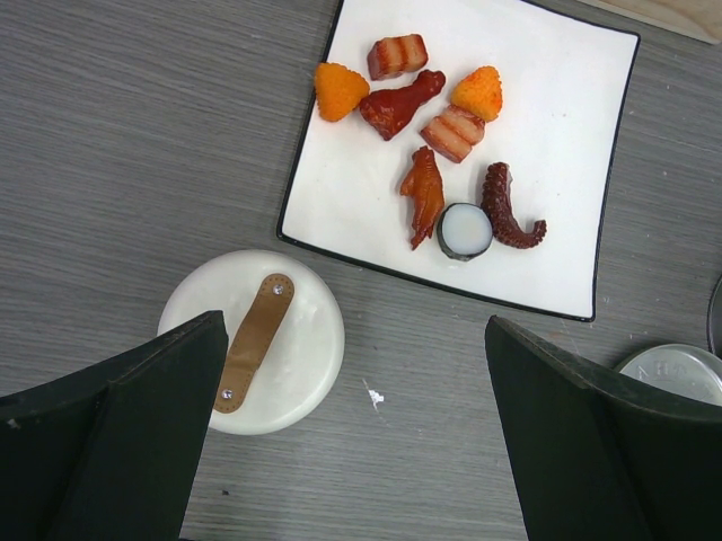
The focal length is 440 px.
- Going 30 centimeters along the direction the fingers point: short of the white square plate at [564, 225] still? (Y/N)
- N
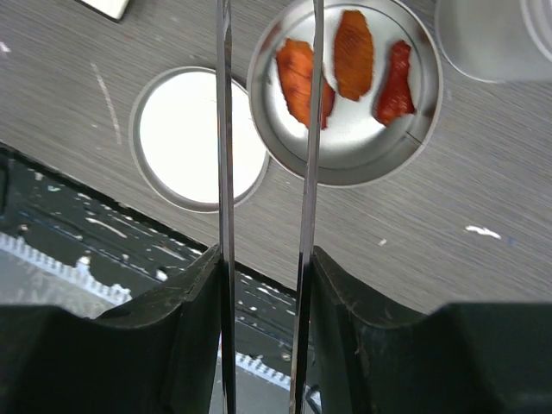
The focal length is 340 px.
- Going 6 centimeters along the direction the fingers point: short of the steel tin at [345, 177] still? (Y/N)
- Y
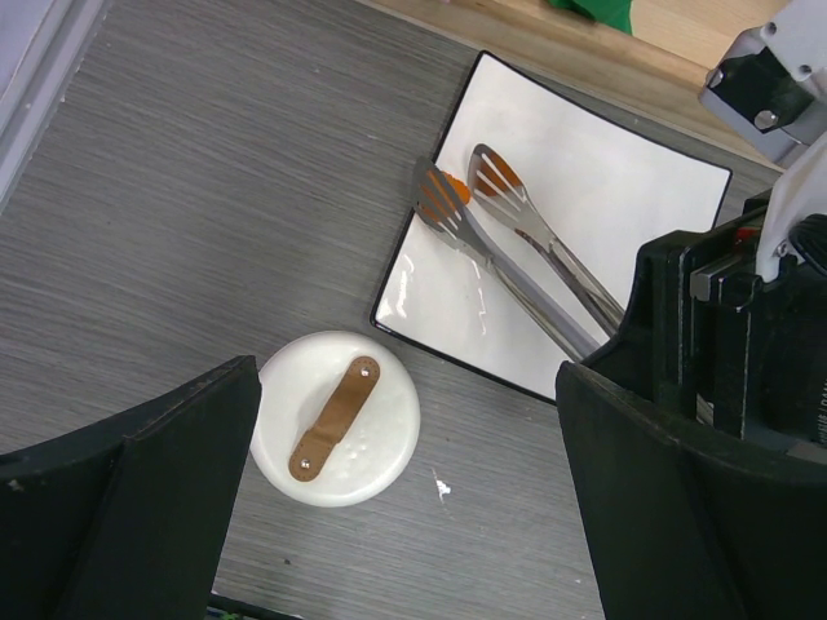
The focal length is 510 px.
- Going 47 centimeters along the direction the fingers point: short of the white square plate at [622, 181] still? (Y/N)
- N
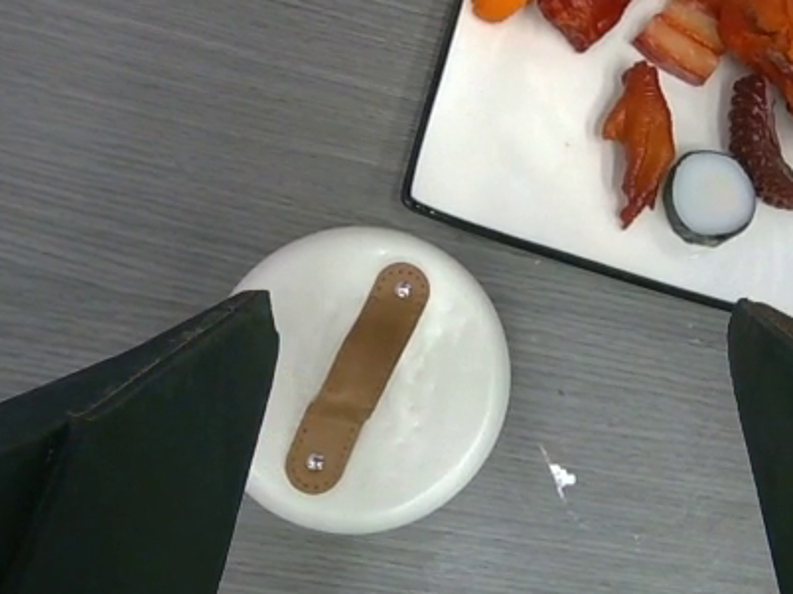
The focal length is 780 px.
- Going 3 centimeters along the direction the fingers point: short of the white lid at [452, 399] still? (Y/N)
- Y
